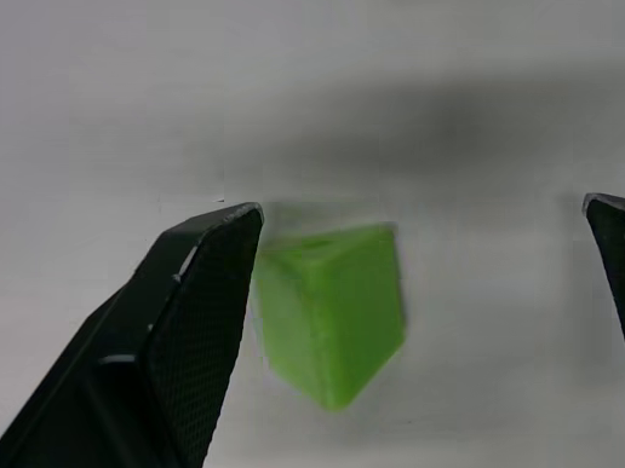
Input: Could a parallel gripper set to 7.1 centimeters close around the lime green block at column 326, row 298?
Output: yes
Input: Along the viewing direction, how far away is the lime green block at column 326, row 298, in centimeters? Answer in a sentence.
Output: Measured from the camera, the lime green block at column 326, row 298 is 9 centimeters away.
